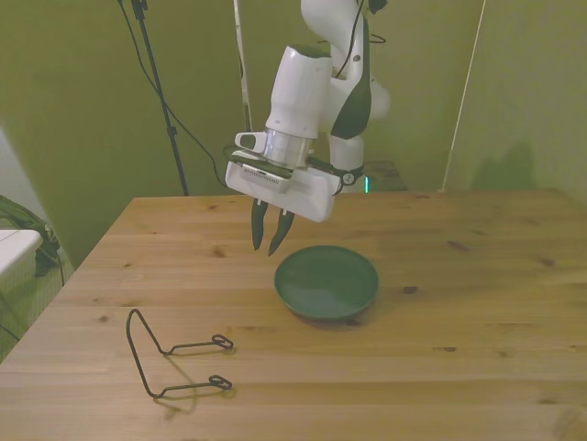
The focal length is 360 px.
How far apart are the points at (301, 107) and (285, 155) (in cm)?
7.5
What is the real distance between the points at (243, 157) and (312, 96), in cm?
15.8
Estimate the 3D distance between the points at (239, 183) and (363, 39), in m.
0.350
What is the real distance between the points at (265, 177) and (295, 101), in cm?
13.8
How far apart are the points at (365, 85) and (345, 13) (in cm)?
15.7
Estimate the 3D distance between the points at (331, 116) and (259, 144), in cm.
13.8
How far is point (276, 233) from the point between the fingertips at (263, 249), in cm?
5.1
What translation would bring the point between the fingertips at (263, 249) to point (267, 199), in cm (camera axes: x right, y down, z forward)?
1.0, -8.8, -4.7
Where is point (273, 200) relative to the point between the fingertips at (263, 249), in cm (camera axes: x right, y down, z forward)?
2.1, -8.6, -5.3
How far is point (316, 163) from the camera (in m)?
0.566
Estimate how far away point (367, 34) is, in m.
0.659
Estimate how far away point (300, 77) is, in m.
0.510
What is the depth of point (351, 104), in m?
0.595
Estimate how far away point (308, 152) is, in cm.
56.2
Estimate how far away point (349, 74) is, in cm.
65.1
